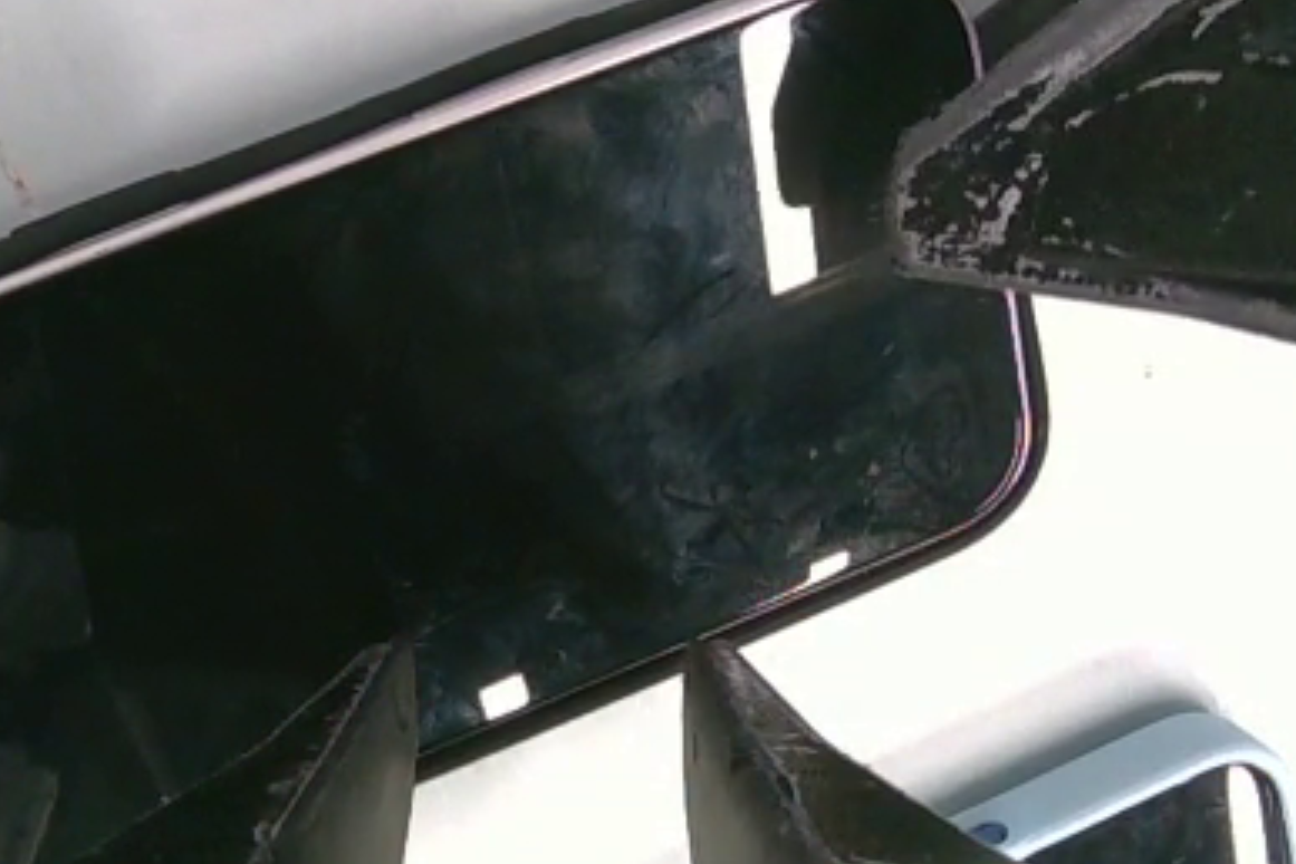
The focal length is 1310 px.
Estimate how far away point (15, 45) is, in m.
0.133
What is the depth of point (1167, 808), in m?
0.188
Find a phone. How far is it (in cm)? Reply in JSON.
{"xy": [537, 370], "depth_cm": 14.8}
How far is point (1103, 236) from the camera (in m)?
0.117
